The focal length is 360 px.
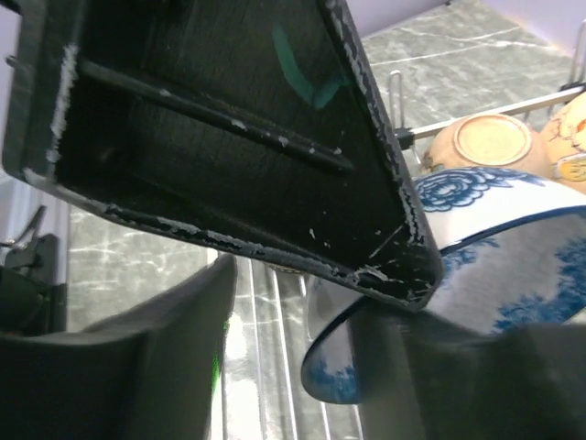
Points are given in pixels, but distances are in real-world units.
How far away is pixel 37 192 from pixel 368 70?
0.62 meters

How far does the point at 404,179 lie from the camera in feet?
0.23

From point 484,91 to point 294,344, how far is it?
396mm

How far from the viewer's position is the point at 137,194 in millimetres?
69

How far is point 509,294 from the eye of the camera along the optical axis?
13.1cm

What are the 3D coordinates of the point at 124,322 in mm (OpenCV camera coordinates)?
(-39, 23, 80)

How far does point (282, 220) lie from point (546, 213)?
0.204ft

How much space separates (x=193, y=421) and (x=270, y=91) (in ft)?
0.33

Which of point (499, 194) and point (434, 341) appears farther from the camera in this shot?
point (499, 194)

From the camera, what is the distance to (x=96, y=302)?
0.41 metres

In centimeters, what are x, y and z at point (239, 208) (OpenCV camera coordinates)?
(-1.2, -0.2, 7.5)

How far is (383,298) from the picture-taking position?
0.08 m

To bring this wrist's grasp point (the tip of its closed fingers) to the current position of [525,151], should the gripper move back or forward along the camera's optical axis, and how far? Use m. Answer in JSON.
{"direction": "forward", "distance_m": 0.129}

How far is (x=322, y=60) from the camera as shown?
65mm

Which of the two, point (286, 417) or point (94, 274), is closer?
point (286, 417)

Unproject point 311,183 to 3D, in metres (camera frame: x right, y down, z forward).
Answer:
(0.002, -0.007, 0.072)

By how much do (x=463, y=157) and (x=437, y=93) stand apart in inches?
9.08

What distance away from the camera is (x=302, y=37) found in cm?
6.4

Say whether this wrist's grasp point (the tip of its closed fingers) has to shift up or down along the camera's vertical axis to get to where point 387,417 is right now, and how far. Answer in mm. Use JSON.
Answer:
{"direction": "down", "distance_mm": 33}

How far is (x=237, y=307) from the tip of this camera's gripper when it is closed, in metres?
0.24

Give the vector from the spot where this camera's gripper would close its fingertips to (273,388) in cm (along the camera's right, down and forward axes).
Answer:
(-1.8, 13.4, 17.3)

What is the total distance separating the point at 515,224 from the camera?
8.3 centimetres

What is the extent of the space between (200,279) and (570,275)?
129 mm

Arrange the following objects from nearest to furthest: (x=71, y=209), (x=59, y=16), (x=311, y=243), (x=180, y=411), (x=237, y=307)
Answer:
(x=59, y=16) → (x=311, y=243) → (x=180, y=411) → (x=237, y=307) → (x=71, y=209)

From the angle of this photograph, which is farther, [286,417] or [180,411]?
[286,417]

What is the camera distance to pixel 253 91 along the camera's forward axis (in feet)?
0.22

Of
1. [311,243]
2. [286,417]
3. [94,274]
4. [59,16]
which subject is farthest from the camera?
[94,274]
